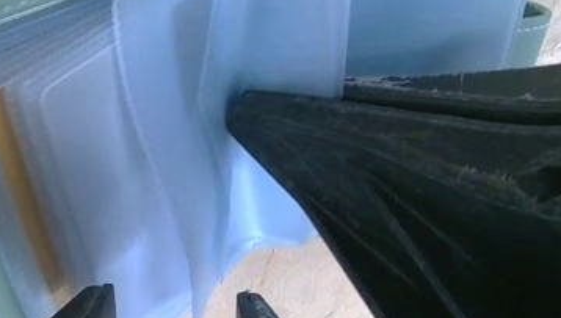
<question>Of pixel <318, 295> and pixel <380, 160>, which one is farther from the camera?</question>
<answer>Of pixel <380, 160> and pixel <318, 295>, the one farther from the camera is pixel <318, 295>.</answer>
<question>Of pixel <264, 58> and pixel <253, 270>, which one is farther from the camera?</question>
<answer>Of pixel <253, 270> and pixel <264, 58>, the one farther from the camera is pixel <253, 270>.</answer>
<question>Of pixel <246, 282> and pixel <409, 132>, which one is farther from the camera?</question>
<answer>Of pixel <409, 132> and pixel <246, 282>, the one farther from the camera is pixel <246, 282>.</answer>
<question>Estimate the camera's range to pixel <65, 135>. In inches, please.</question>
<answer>Looking through the camera, pixel <65, 135> is about 5.2 inches away.</answer>
